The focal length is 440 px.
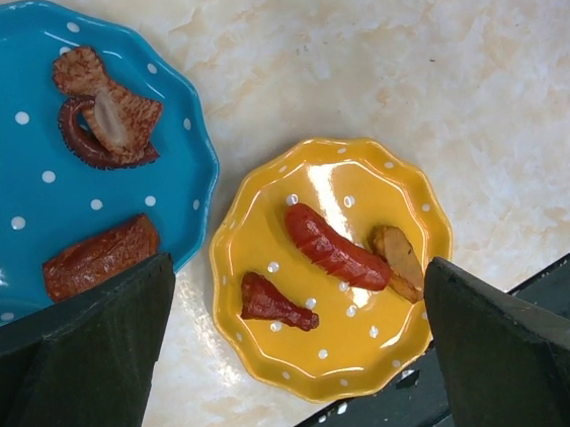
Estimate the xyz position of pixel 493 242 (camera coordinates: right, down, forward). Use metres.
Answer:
(0.190, 0.026, 0.392)

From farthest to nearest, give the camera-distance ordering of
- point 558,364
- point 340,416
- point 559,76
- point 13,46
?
point 559,76, point 340,416, point 13,46, point 558,364

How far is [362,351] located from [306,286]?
7.3 centimetres

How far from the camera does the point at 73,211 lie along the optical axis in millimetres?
279

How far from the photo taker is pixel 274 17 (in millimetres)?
323

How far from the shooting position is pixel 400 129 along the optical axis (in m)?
0.358

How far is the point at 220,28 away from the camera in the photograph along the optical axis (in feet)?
1.021

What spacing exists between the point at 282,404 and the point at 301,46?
27.5 centimetres

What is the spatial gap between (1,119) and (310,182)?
203 millimetres

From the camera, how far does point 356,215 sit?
1.114 feet

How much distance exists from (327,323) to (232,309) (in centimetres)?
7.7

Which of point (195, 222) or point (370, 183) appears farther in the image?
point (370, 183)

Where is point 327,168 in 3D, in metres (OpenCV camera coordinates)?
(0.032, -0.034, 0.330)

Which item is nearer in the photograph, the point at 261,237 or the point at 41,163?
the point at 41,163

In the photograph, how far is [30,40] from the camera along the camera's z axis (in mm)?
267

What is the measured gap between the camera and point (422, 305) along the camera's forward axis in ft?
1.158

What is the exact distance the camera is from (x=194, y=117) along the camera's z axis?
0.287 metres

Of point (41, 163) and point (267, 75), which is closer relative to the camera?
point (41, 163)

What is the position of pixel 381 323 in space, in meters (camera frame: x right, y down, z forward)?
(0.077, 0.088, 0.349)

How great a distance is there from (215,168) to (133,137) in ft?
0.179

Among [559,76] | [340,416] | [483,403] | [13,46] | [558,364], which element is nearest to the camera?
[558,364]

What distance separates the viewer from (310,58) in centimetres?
33.2

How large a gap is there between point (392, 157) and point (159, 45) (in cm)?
18.5
